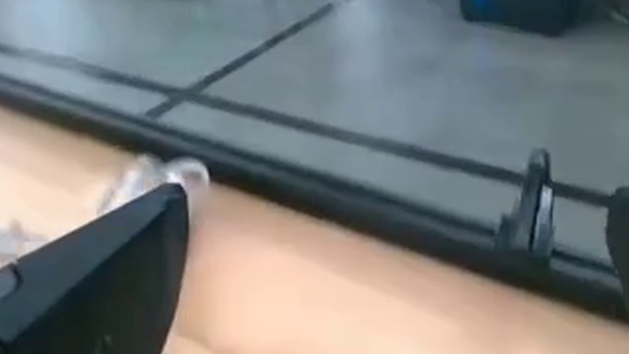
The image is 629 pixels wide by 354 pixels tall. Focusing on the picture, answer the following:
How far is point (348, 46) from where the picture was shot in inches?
97.81

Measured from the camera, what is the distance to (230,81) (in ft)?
7.649

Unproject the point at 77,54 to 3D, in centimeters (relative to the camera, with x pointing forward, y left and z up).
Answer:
(266.7, 99.5, 51.9)

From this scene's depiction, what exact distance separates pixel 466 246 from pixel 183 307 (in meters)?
0.142

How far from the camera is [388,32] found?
8.463ft

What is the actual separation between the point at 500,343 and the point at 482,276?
0.137 ft

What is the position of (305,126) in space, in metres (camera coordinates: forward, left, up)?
(2.005, 0.027, 0.160)

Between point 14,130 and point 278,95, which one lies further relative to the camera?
point 278,95

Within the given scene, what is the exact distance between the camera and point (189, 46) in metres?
2.654

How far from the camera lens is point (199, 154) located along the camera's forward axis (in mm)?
415

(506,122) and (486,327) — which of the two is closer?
(486,327)

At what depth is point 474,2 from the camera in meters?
2.644

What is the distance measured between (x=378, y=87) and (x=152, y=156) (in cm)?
178.2

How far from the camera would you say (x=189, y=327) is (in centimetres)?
30.3

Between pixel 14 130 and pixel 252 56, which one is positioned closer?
pixel 14 130

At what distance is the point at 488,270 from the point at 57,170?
0.289 m

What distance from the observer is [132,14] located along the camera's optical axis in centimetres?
304.9

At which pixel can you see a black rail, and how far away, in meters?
(352,195), 0.362 meters
